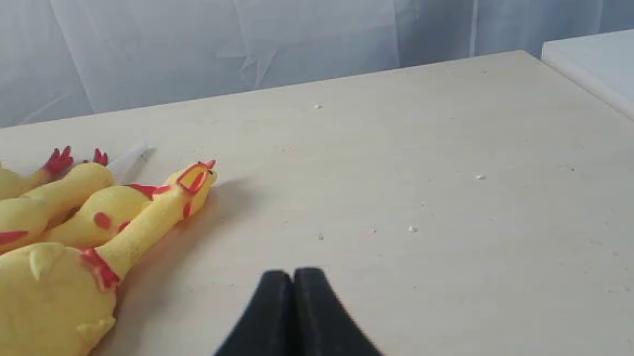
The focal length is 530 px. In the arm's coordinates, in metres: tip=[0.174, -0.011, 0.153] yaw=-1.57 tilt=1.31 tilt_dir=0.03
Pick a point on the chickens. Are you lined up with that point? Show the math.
Chickens: at (24, 307)
Where the gripper would land if lowered straight down: below the picture
Error right in the picture ≈ -0.162 m
Error up in the picture ≈ 0.127 m
Picture right, in the arm's axes = (cos(yaw), sin(yaw)) = (cos(-1.57), sin(-1.57)) = (0.001, -1.000)
Picture up, in the arm's axes = (-sin(yaw), cos(yaw)) = (1.000, 0.001)
Move = error right × picture right + error up × picture up = -0.162 × (0.001, -1.000) + 0.127 × (1.000, 0.001) = (0.127, 0.162) m
New position = tip + move = (0.174, -0.011) + (0.127, 0.162) = (0.301, 0.151) m
Distance to move = √(0.127² + 0.162²) = 0.206 m
Lined up (within 0.02 m)? 0.206 ≥ 0.02, so no
